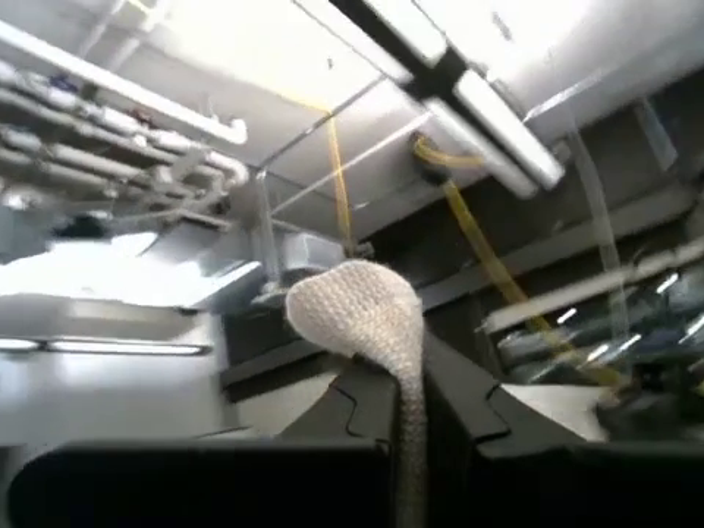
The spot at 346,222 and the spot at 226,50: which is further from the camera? The spot at 346,222.
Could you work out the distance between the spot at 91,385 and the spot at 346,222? Approximately 8.1 feet.
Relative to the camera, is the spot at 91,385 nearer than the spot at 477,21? No.
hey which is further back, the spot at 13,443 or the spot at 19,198 The spot at 13,443.
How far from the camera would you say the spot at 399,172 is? Approximately 10.9 feet.
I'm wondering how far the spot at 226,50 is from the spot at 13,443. Approximately 10.5 feet.
